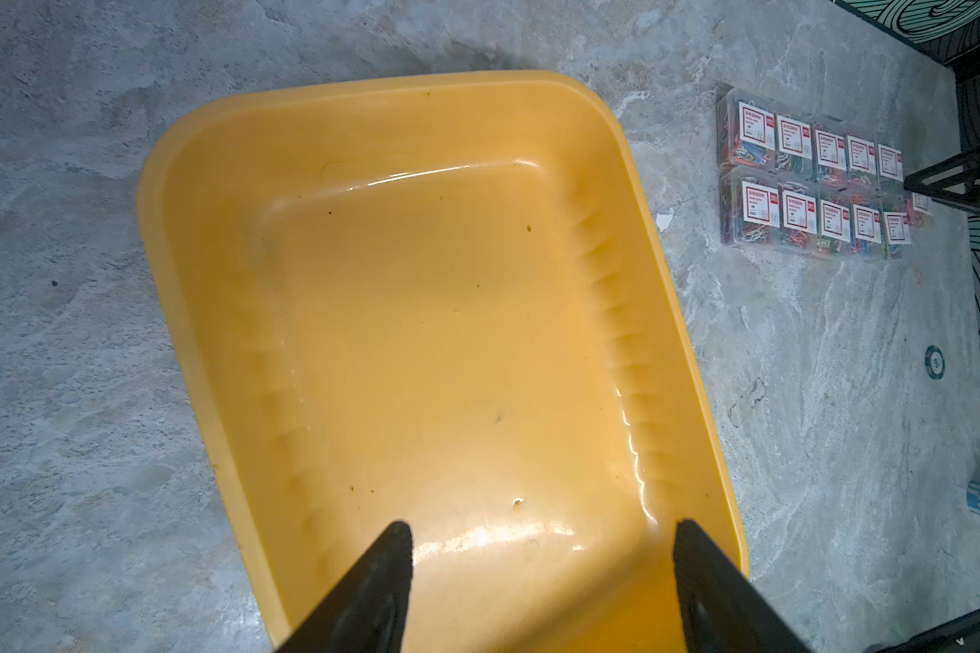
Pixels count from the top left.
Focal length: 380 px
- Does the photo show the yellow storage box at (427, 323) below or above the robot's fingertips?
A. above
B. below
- A
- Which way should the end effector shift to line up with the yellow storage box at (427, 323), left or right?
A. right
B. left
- B
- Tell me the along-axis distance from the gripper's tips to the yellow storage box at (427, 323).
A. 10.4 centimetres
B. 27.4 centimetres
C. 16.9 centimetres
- C
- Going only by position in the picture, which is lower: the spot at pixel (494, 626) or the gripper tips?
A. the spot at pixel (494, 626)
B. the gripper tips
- A
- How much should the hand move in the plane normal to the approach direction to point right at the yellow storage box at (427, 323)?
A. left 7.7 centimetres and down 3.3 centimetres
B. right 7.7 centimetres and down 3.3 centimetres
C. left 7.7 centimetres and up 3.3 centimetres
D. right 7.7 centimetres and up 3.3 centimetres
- A
